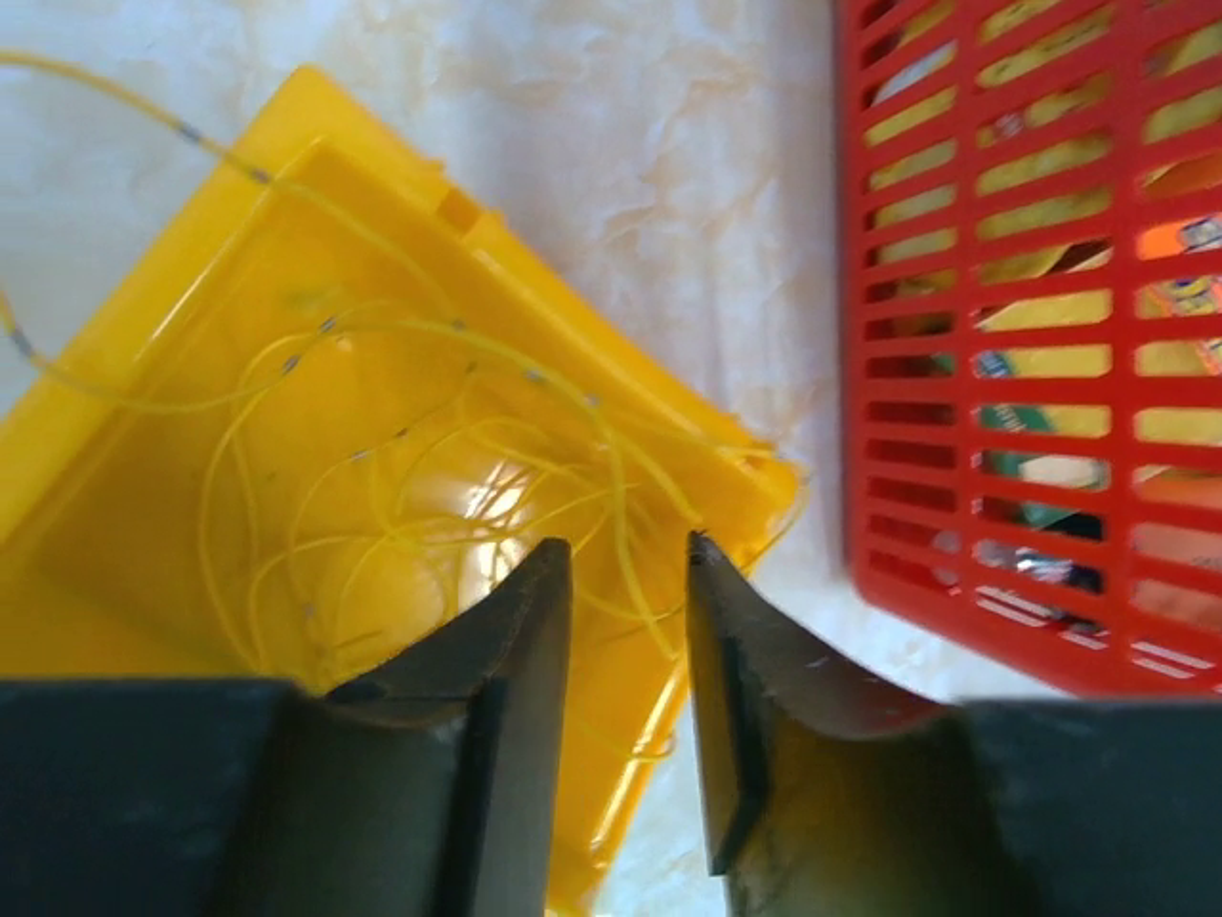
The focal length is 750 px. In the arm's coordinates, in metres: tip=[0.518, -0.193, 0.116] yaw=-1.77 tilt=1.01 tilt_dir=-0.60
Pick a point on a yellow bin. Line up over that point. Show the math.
Yellow bin: at (340, 400)
Where the gripper would land: (478, 529)
Error right in the image ≈ -0.040 m
Error up in the image ≈ 0.037 m
Image right, in the arm's axes = (cos(yaw), sin(yaw)) = (cos(-1.77), sin(-1.77)) = (-0.198, -0.980)
Image up, in the arm's axes = (-sin(yaw), cos(yaw)) = (0.980, -0.198)
Move = error right · image right + error up · image up = -0.040 · (-0.198, -0.980) + 0.037 · (0.980, -0.198) = (0.044, 0.032) m
New position = tip + move = (0.518, -0.193) + (0.044, 0.032) = (0.562, -0.161) m
Distance to move = √(0.044² + 0.032²) = 0.054 m
Lined up before the move (within 0.02 m)? 0.054 ≥ 0.02, so no
